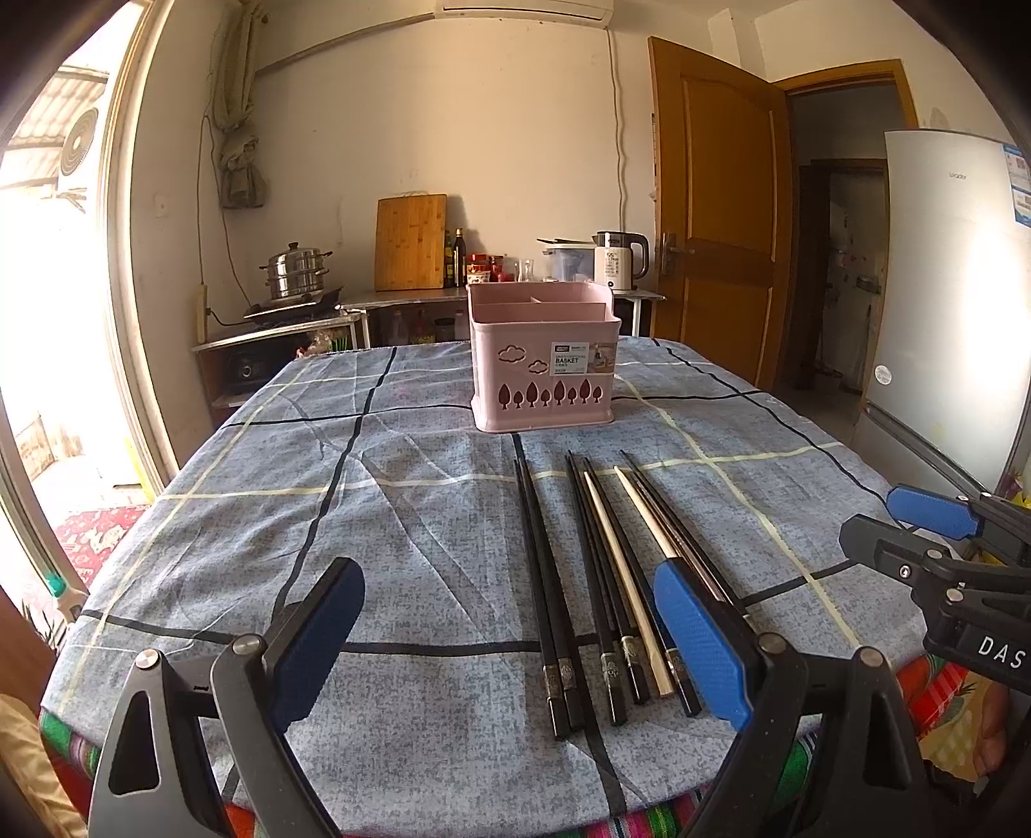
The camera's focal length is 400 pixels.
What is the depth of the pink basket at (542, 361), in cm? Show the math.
Actual span: about 14.3 cm
Edges: (472, 358), (616, 353)
Span in the image = sqrt((616 - 472)^2 + (358 - 353)^2) = 144 px
Distance from the camera = focal length * actual span / span in the image = 400 * 14.3 / 144 = 39.7 cm
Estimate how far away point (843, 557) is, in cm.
20.6
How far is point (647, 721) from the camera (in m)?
0.141
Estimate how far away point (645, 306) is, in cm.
148.3
